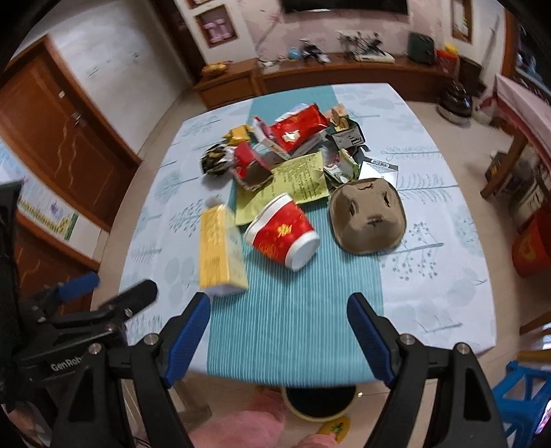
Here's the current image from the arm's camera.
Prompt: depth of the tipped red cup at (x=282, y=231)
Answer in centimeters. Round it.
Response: 25 cm.

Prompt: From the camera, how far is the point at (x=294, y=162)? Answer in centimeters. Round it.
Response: 34 cm.

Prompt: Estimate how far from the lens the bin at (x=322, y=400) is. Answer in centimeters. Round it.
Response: 58 cm.

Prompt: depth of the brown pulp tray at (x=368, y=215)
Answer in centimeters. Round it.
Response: 23 cm.

